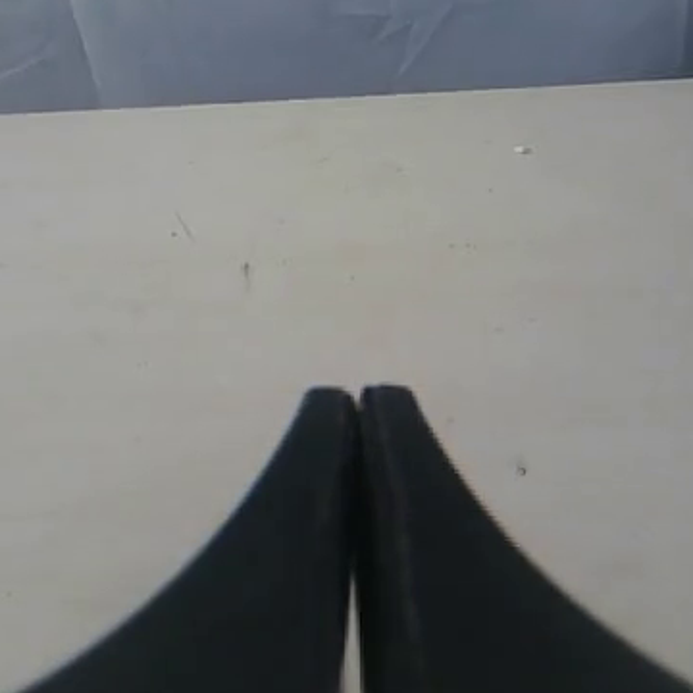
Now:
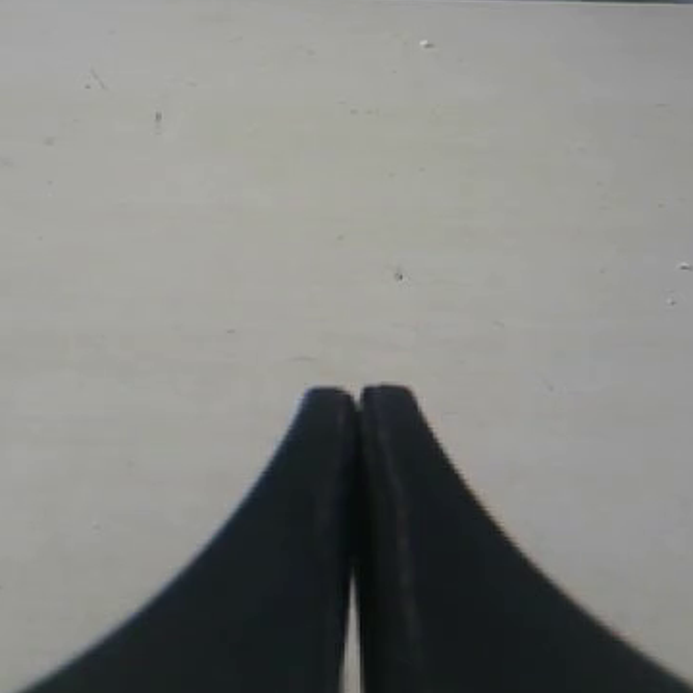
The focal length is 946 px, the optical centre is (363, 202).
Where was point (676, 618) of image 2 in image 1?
out of view
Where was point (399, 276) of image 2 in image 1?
[519, 471]
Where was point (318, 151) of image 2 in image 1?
[417, 301]
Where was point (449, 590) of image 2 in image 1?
on the gripper
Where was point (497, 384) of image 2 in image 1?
[644, 624]
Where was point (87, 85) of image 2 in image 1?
[170, 230]
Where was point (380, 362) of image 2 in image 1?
hidden
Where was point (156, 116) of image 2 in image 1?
[243, 266]
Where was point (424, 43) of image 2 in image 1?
[519, 149]
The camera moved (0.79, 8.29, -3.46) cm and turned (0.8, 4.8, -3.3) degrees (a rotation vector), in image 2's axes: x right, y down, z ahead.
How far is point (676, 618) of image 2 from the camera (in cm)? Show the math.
In image 1: out of view, so can't triangulate
Estimated depth ≈ 28.7 cm
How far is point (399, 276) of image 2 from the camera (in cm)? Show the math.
In image 1: (519, 471)
Lens distortion: small
With the camera's turn undone = (519, 471) rotated by (-0.8, -4.8, 3.3) degrees = (423, 489)
Disparity in y = 489 − 276 = 213 px
Pixels from centre = 489 − 202 = 287 px
Depth = (focal length × move down − pixels from centre × move ahead) ÷ disparity = (946 × 8.29 − 287 × (-3.46)) ÷ 213 = (7842.34 − (-993.02)) ÷ 213 = 8835.36 ÷ 213 = 41.5 cm
